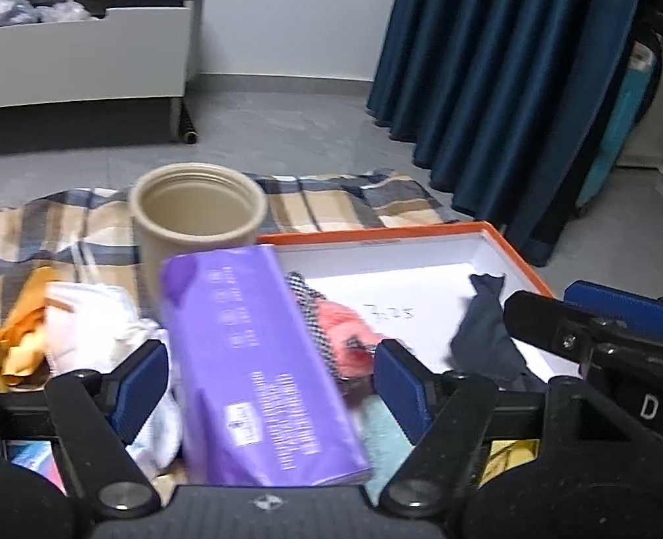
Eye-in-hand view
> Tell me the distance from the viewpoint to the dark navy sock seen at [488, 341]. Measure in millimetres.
354 millimeters
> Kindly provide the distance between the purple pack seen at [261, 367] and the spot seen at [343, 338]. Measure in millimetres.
81 millimeters
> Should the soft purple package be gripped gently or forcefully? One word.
Gently
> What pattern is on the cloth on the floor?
Plaid checks
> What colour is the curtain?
Dark blue
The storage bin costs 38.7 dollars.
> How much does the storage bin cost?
The storage bin costs 38.7 dollars.
